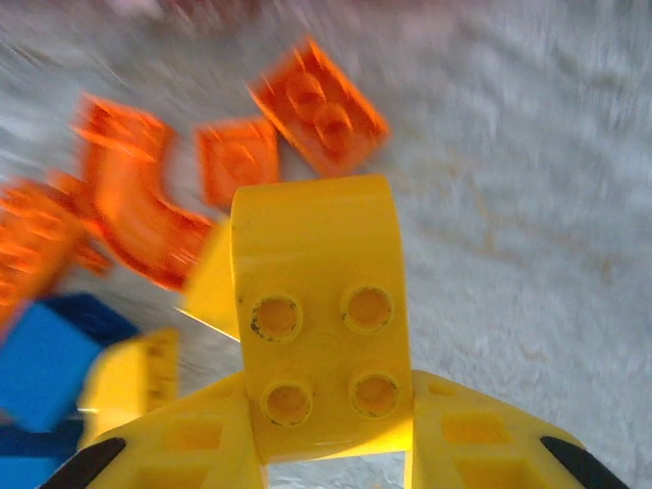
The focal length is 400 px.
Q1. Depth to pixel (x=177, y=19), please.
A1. 17.8 centimetres from the camera.

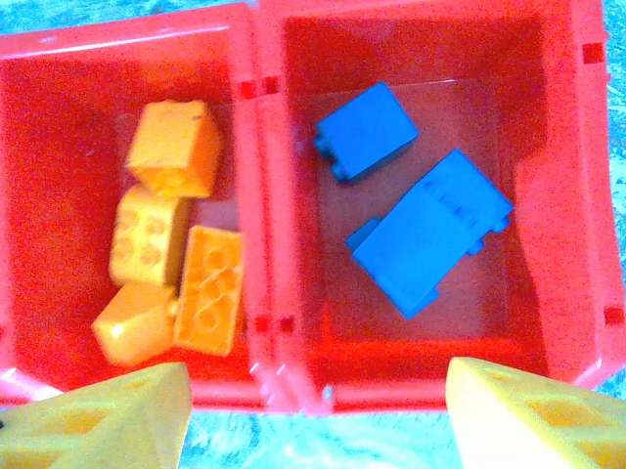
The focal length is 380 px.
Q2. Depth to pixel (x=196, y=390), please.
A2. 18.9 centimetres from the camera.

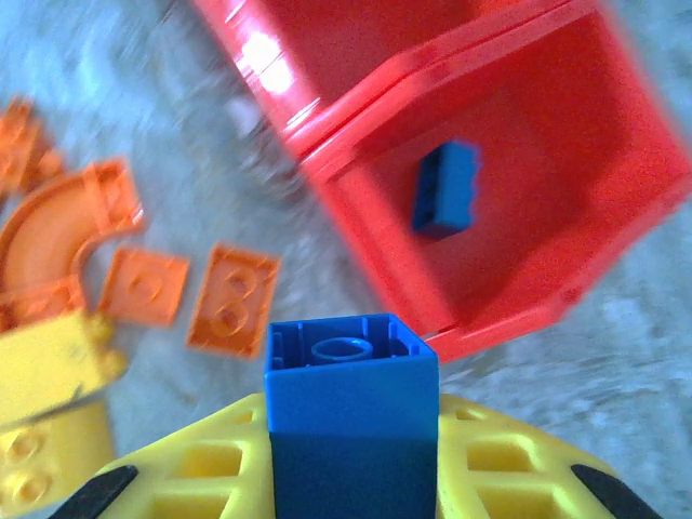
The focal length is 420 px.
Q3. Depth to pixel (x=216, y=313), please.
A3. 19.0 centimetres from the camera.

